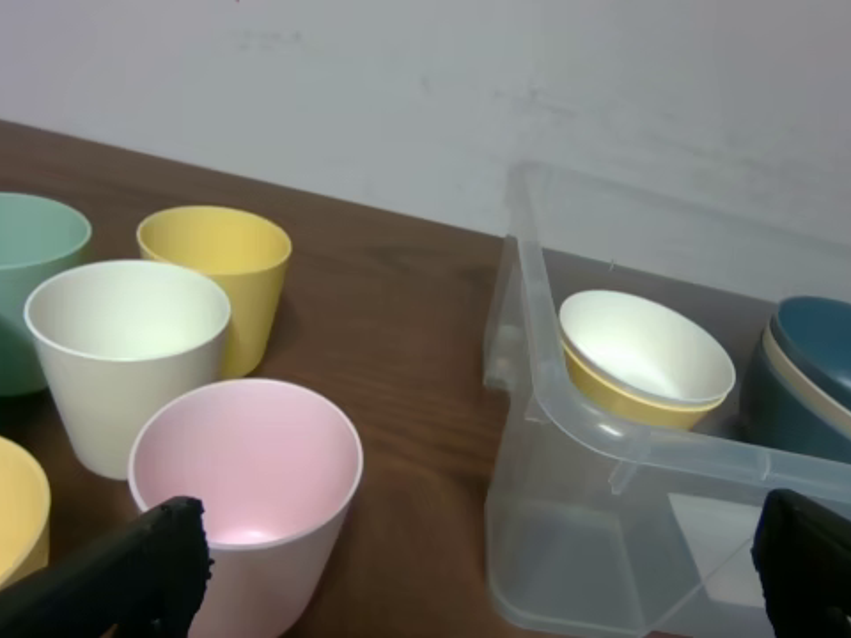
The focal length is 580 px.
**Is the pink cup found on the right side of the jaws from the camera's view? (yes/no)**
No.

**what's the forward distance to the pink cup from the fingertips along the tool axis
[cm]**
11.9 centimeters.

